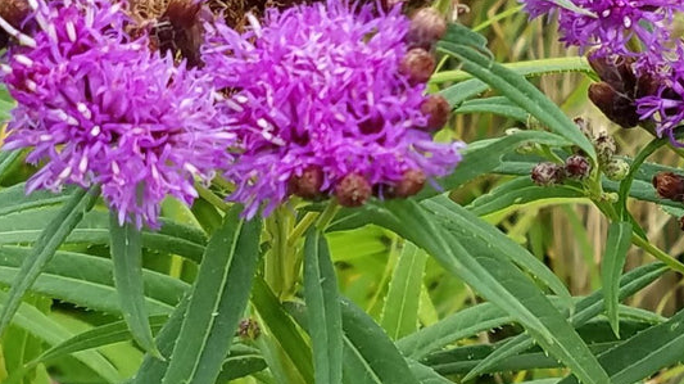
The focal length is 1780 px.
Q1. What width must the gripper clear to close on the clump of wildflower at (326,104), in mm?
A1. For the clump of wildflower at (326,104), the width is 44 millimeters.

